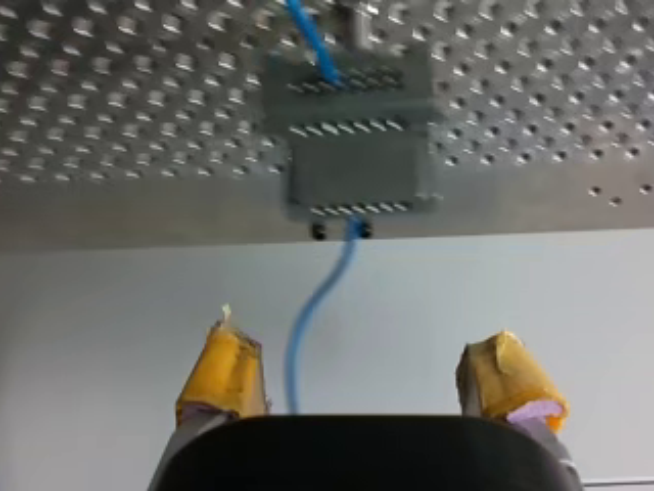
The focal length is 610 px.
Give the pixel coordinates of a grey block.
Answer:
(360, 144)

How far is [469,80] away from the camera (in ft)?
1.004

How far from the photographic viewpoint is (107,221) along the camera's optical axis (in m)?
0.395

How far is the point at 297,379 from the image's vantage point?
2.374 ft

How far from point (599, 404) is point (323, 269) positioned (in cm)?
38.1

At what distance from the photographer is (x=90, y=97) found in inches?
12.51

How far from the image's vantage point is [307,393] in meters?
0.716

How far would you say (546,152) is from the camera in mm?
344

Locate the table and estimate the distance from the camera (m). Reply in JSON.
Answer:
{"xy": [74, 101], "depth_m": 0.323}

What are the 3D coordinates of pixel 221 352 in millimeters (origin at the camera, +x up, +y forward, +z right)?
(-22, 125, -21)

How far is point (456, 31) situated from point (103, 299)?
24.43 inches

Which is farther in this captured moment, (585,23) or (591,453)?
(591,453)

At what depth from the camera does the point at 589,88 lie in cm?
31.0

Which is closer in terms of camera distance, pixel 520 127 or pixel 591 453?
pixel 520 127

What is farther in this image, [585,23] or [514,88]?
[514,88]

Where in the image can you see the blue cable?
(315, 297)

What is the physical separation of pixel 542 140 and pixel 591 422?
50.3cm

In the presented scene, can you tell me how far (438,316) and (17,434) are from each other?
1.621 feet

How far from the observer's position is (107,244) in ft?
1.359

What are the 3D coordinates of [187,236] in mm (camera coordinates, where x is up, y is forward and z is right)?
(6, 407, -91)
